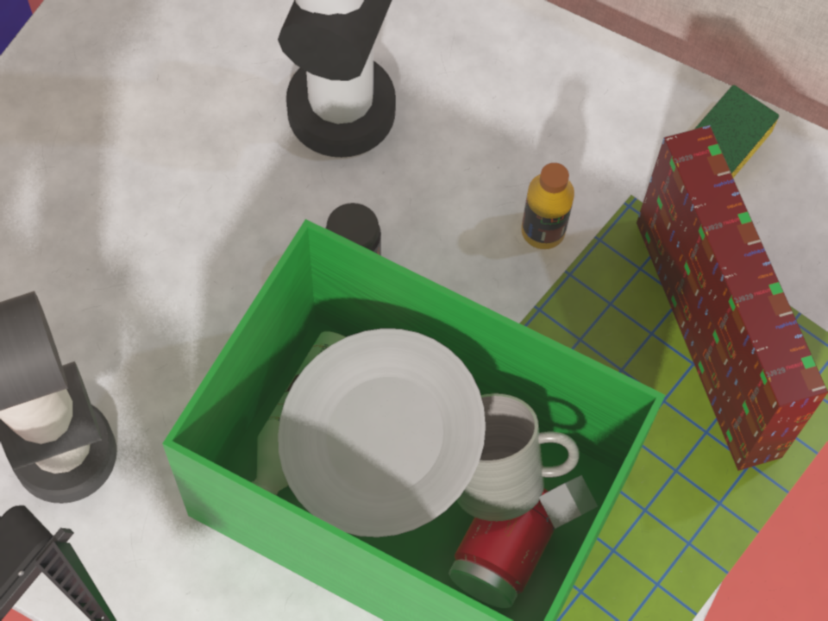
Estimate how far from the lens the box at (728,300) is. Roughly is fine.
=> Roughly 5 feet from the viewpoint.
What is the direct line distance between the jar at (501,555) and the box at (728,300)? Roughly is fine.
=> 1 foot or so.
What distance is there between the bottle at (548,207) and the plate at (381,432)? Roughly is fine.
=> About 1 foot apart.
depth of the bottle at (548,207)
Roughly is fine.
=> It's 6 feet away.
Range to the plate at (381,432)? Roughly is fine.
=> I'd say 5 feet.
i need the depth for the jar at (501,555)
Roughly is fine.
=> It's roughly 5 feet from the lens.
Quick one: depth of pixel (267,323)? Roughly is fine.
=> Close to 5 feet.
